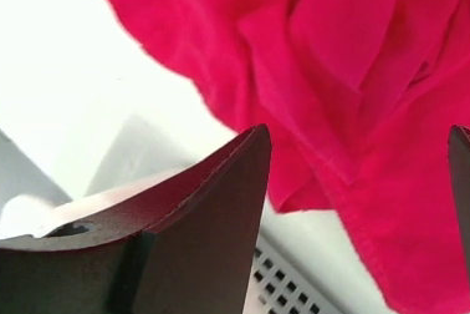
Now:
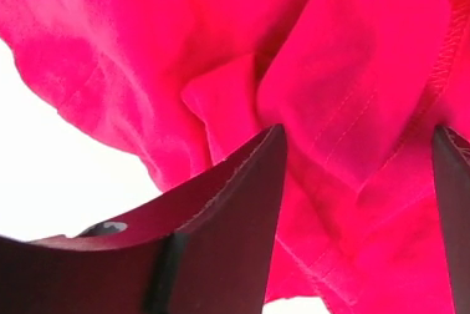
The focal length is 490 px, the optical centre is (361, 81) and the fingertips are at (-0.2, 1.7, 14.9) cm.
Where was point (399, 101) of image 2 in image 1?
[383, 20]
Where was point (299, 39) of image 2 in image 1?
out of view
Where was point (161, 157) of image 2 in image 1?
[217, 73]
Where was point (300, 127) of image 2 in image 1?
[317, 46]
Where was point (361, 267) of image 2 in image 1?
[360, 166]
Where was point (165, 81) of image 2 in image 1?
[226, 14]
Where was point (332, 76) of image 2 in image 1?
[342, 5]
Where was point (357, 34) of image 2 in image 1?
out of view
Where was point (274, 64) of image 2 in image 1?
[302, 0]
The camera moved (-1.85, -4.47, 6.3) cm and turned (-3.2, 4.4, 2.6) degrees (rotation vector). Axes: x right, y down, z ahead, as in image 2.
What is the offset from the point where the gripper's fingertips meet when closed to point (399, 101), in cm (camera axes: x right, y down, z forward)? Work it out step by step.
Same point in image 1: (383, 20)
Lens distortion: small
Corrected for the turn = (383, 20) rotated by (3.2, -4.4, -2.6) degrees = (342, -8)
Shift in y = -8 - 101 = -109 px
Pixels from centre = -8 - 81 = -89 px
Depth = (focal length · move down - pixels from centre · move ahead) / shift = (490 · (-4.47) - (-89) · 6.3) / (-109) = (-2190.3 - (-560.7)) / (-109) = -1629.6 / (-109) = 15.0 cm
Right of the camera = (x - centre x) · depth / focal length = (399 - 361) · 15.0 / 490 = 1.2 cm
Down from the camera = (y - centre y) · depth / focal length = (101 - 81) · 15.0 / 490 = 0.6 cm
From the fingertips = (right, down, depth) - fingertips = (1.2, 0.6, 15.0) - (-0.2, 1.7, 14.9) = (1.4, -1.1, 0.1) cm
Between the fingers? maybe
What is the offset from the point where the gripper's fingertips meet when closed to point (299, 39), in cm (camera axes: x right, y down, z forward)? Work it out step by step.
Same point in image 1: out of view, so can't triangulate
Depth ≈ 16.0 cm
Right of the camera = (x - centre x) · depth / focal length = (299 - 361) · 16.0 / 490 = -2.0 cm
Down from the camera = (y - centre y) · depth / focal length = (39 - 81) · 16.0 / 490 = -1.4 cm
From the fingertips = (right, down, depth) - fingertips = (-2.0, -1.4, 16.0) - (-0.2, 1.7, 14.9) = (-1.8, -3.1, 1.1) cm
Between the fingers? no
